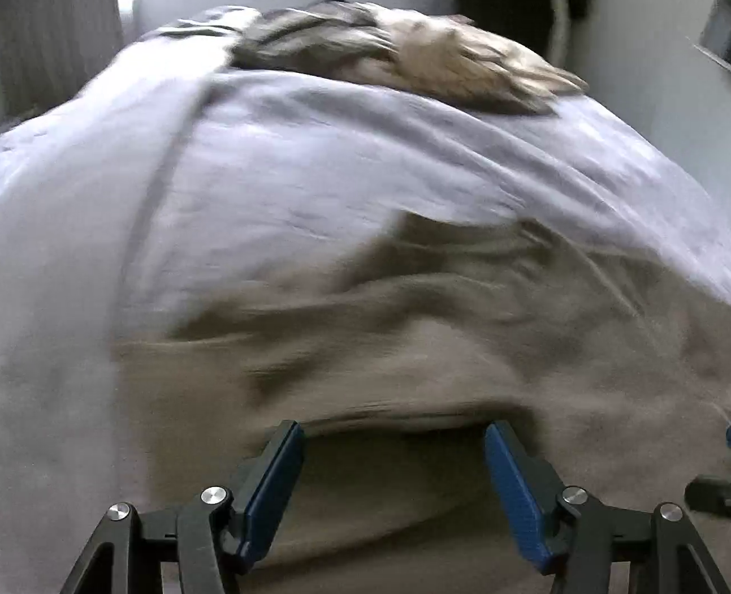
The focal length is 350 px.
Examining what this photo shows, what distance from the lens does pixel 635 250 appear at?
0.27 meters

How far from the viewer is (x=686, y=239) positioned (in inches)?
11.22

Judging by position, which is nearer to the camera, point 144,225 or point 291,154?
point 144,225

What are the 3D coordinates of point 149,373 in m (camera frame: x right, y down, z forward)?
(-0.138, 0.044, 0.186)

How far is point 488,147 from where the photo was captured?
12.70 inches

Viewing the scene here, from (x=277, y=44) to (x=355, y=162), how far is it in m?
0.39

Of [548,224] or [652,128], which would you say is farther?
[652,128]

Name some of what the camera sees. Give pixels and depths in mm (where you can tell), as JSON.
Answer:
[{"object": "wall", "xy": [674, 91]}, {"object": "sweater", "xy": [505, 345], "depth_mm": 208}, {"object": "furry brown striped throw", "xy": [420, 57], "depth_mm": 402}]

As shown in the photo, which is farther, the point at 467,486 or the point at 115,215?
the point at 115,215

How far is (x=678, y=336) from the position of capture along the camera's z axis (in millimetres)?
215

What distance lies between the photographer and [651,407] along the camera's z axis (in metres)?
0.18

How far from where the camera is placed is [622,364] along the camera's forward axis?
200 mm

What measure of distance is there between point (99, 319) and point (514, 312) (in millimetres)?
301

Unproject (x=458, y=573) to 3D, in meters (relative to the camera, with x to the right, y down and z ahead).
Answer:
(0.043, 0.134, 0.125)

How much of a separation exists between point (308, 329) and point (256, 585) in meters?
0.15

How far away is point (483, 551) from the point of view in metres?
0.13

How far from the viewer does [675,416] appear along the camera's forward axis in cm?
17.1

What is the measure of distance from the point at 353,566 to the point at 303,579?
0.084 feet
